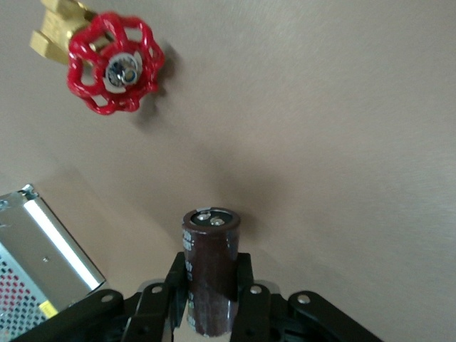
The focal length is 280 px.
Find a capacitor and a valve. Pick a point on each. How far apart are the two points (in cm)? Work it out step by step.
Capacitor: at (211, 267), depth: about 13.0 cm
Valve: at (116, 69), depth: about 13.0 cm
Difference across the image: about 10.4 cm
Depth difference = 13.0 - 13.0 = 0.0 cm
Total distance = sqrt(difference across the image^2 + depth difference^2) = sqrt(10.4^2 + 0.0^2) = 10.4 cm
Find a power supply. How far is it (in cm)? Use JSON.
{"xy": [39, 264], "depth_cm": 19.0}
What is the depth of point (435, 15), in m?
0.124
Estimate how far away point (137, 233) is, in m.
0.196
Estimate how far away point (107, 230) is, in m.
0.202
